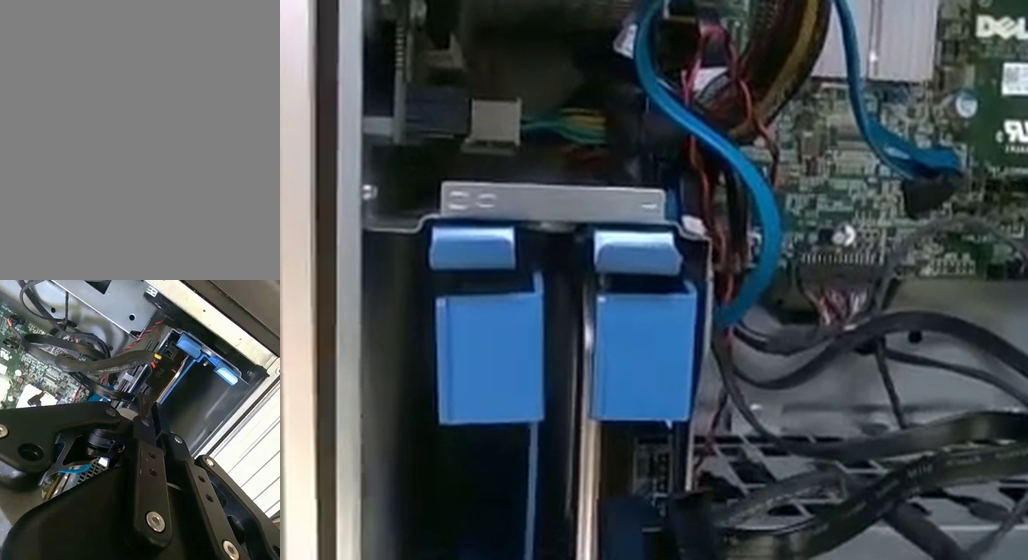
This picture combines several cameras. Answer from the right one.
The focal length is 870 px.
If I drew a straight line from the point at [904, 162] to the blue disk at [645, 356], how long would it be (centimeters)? 18.1 centimeters.
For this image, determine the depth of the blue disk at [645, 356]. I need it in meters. 0.174 meters.
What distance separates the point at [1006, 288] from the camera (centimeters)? 34.9 centimeters.
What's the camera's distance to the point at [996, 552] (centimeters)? 25.9 centimeters.
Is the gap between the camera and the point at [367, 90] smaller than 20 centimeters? Yes.
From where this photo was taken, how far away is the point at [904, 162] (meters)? 0.319 meters.
